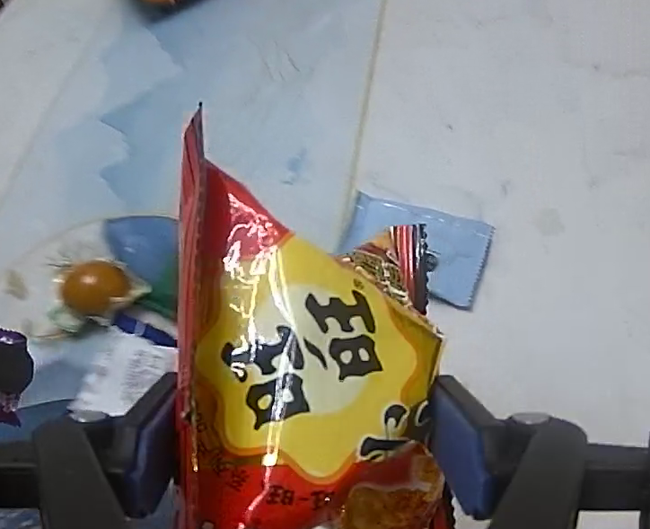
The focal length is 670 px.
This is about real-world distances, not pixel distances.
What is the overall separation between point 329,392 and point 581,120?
388 millimetres

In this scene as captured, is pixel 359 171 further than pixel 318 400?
Yes

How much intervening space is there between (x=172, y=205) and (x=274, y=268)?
0.360 meters

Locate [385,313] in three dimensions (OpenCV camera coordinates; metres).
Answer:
(0.012, 0.010, 0.130)

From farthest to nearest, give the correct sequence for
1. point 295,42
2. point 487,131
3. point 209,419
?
point 295,42 → point 487,131 → point 209,419

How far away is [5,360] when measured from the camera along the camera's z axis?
0.201 m

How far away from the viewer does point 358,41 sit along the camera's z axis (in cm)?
53.3

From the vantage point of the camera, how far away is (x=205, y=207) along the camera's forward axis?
0.419 feet

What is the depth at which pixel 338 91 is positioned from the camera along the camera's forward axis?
50.2 cm

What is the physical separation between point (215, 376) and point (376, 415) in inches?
1.21

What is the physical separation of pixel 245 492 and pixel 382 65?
44.7 cm

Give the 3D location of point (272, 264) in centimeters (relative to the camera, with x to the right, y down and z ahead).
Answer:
(-1.0, 0.0, 12.5)

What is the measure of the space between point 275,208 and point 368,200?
70 millimetres

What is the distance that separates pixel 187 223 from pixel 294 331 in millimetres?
29

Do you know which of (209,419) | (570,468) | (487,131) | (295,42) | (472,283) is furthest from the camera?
(295,42)

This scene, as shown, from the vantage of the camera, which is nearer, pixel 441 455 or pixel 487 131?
pixel 441 455

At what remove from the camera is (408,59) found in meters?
0.508

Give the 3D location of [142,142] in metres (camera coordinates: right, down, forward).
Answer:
(-0.146, -0.097, 0.514)

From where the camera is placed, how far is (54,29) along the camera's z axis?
0.647 metres

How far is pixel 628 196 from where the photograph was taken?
399 mm

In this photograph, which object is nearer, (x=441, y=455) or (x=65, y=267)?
(x=441, y=455)

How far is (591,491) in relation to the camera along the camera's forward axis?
8.9 centimetres

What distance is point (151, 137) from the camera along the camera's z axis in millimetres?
514
